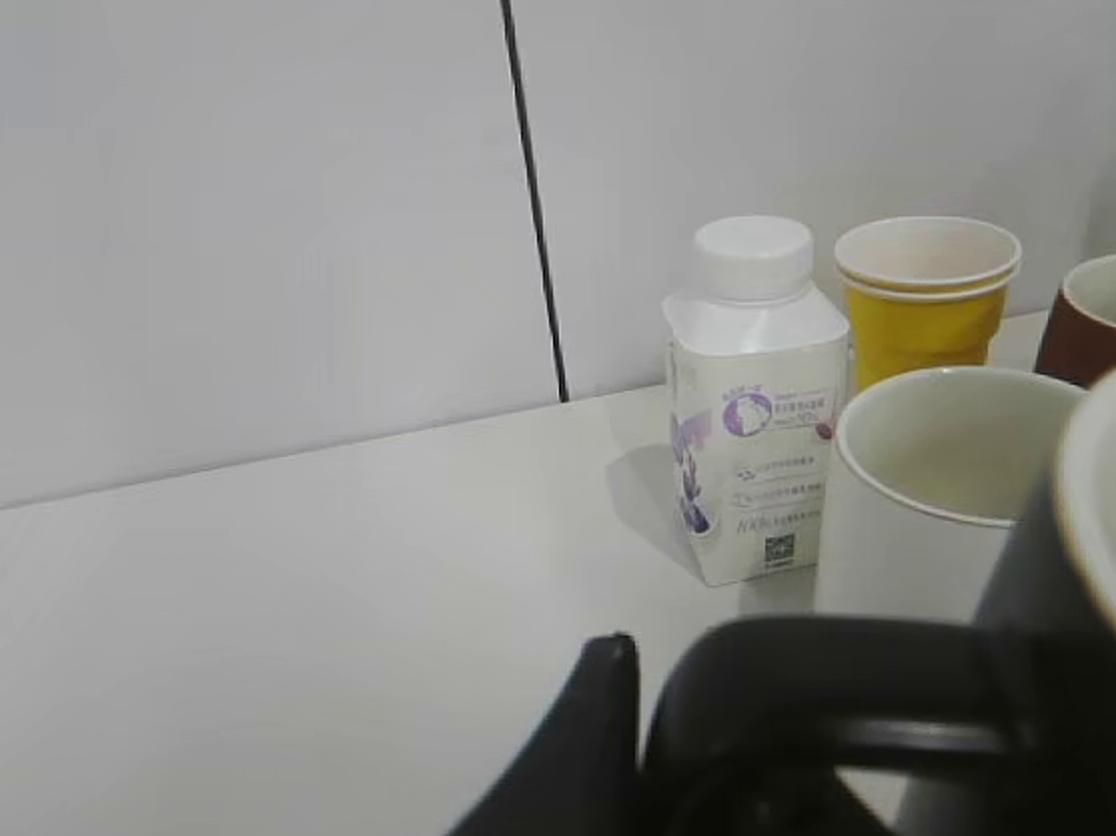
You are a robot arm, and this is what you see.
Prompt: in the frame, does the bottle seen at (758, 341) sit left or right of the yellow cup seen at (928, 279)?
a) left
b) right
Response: a) left

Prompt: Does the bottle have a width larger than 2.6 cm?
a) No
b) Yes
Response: b) Yes

